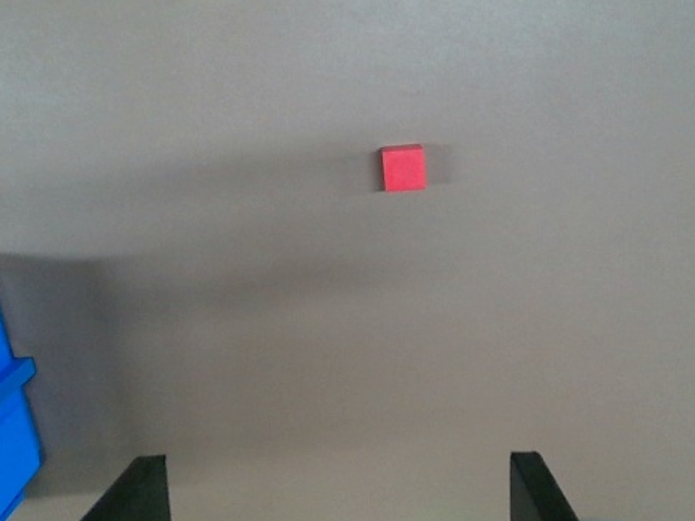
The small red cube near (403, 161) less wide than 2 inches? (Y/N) Y
